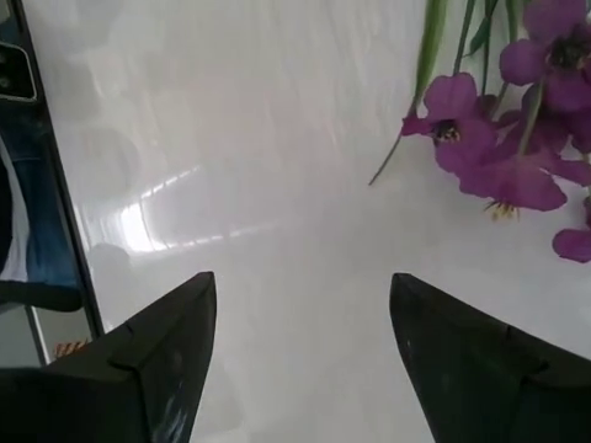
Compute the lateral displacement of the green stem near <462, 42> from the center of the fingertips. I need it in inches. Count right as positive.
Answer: 3.0
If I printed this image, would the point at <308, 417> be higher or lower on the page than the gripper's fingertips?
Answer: lower
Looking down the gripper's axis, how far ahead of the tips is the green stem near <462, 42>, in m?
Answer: 0.100
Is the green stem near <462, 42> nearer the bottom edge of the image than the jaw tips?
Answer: no
